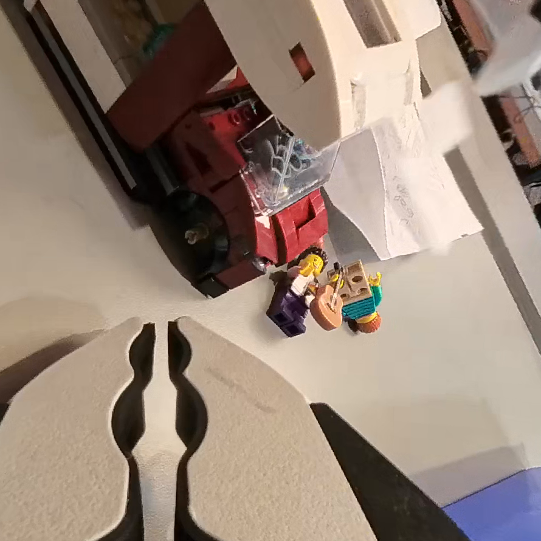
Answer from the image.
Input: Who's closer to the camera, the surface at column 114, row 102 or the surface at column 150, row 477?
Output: the surface at column 150, row 477
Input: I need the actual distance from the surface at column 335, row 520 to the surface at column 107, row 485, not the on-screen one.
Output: roughly 35 millimeters
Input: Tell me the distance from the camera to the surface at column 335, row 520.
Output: roughly 71 millimeters
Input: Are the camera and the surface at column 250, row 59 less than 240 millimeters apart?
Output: yep
